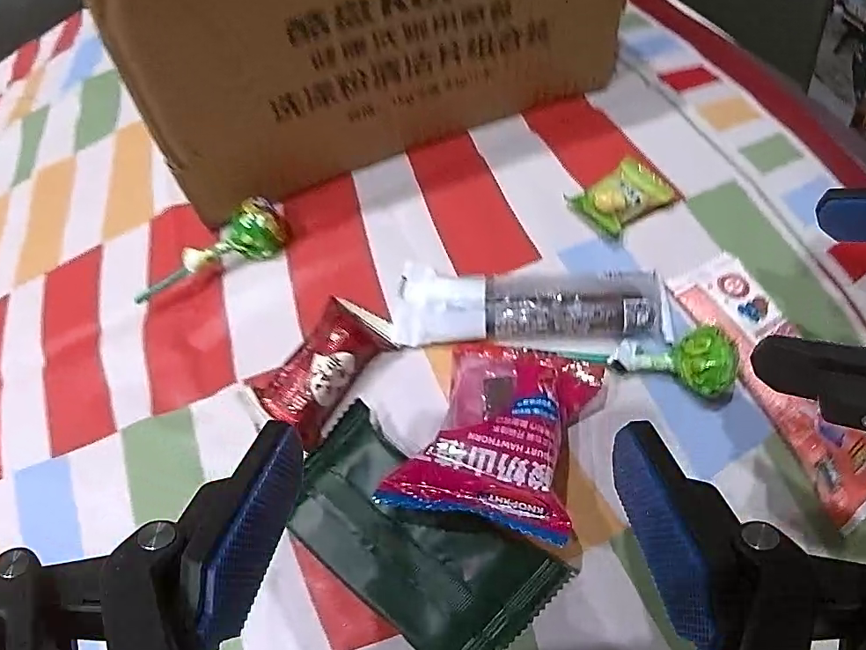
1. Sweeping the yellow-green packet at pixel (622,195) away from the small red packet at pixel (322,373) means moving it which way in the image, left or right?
Right.
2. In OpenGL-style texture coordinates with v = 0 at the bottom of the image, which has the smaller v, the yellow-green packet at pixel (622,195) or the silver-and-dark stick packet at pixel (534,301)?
The silver-and-dark stick packet.
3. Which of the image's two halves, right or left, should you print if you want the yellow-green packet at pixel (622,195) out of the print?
Left.
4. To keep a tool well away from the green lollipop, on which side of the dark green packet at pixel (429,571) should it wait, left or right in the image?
Left.
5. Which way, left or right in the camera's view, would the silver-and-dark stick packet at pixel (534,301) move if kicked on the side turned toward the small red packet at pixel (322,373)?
Right.
